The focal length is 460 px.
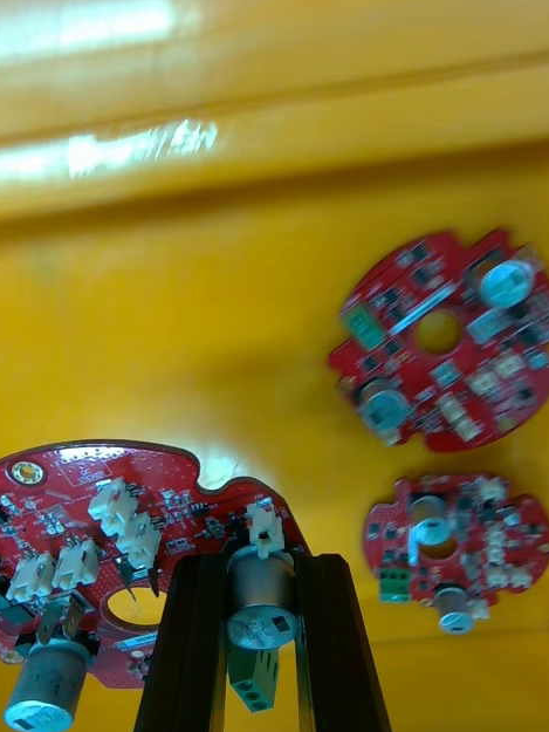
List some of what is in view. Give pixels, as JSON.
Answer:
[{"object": "round red circuit board", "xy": [111, 528]}]

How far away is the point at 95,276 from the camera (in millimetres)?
179

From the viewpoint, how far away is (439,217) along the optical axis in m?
0.172

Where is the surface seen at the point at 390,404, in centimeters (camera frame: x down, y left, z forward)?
(1.5, -4.4, 17.8)

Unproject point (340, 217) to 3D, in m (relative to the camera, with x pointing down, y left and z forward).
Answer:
(-0.056, -0.025, 0.171)

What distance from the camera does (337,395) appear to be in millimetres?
204

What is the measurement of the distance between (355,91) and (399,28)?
0.023 metres

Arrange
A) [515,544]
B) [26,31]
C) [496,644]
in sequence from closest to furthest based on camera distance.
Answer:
[26,31] < [515,544] < [496,644]

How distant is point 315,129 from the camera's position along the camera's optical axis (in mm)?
158

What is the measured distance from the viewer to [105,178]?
0.537 feet

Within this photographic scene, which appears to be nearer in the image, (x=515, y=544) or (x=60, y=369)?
(x=60, y=369)

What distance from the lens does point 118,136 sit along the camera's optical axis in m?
0.158

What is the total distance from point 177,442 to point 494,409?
0.139 m

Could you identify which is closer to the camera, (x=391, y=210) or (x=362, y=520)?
(x=391, y=210)

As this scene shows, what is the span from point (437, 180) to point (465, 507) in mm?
147

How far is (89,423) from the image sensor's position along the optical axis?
0.208 metres

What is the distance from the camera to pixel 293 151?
0.529 feet
